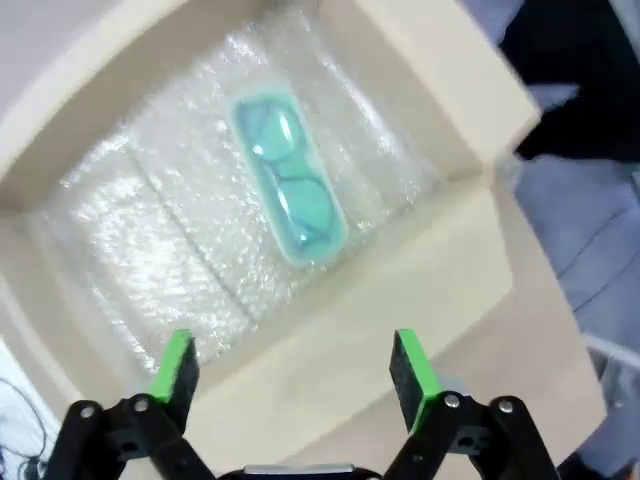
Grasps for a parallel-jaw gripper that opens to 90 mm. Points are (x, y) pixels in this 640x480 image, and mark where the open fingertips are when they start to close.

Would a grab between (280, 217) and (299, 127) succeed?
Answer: No

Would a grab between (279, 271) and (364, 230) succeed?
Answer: No

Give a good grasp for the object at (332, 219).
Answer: [[245, 188], [332, 152]]

